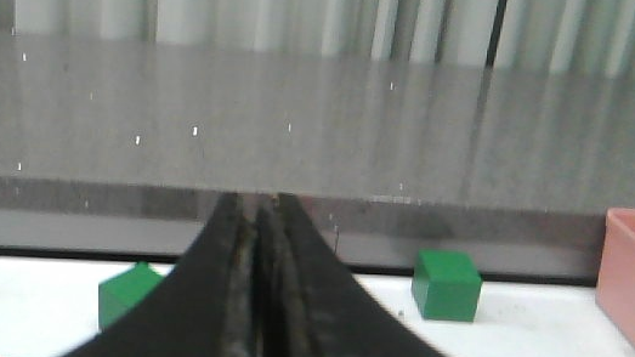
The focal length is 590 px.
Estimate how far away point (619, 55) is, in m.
1.215
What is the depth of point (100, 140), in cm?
67.9
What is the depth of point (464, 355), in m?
0.528
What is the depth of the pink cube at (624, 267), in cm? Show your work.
True span ≈ 11.6 cm
Edge pixels: (624, 209), (624, 333)
Span in the image = 333 - 209 = 124 px
Depth = focal length × true span / span in the image = 590 × 11.6 / 124 = 55.2 cm
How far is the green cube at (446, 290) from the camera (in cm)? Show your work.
True span ≈ 6.3 cm
Edge pixels: (444, 320), (449, 252)
Span in the image = √((449 - 444)² + (320 - 252)²) = 68 px
Depth = focal length × true span / span in the image = 590 × 6.3 / 68 = 54.7 cm
